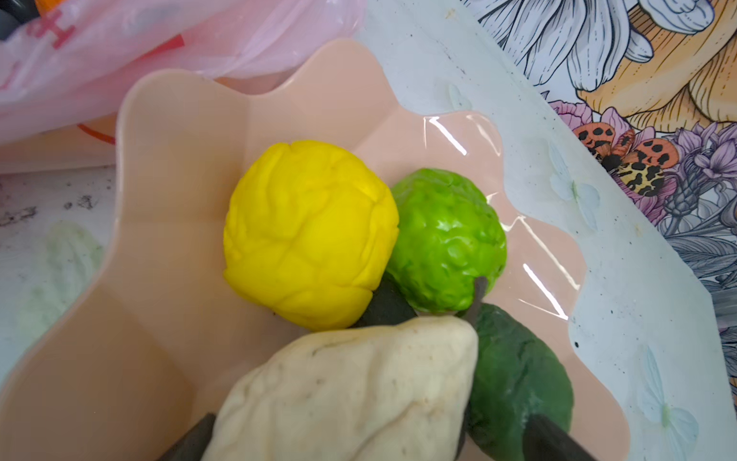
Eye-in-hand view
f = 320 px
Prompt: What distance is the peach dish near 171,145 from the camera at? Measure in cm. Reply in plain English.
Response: Seen from the camera, the peach dish near 171,145 lies at a depth of 11.5 cm.

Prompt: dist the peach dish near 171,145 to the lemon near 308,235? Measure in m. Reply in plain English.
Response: Going straight from the peach dish near 171,145 to the lemon near 308,235 covers 0.057 m.

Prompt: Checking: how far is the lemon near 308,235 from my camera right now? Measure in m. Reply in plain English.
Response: Along the camera's viewing axis, the lemon near 308,235 is 0.107 m out.

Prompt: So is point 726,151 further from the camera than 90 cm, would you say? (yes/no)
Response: No.

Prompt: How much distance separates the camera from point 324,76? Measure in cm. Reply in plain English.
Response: The distance between the lens and point 324,76 is 16.2 cm.

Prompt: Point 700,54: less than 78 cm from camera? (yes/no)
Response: Yes.

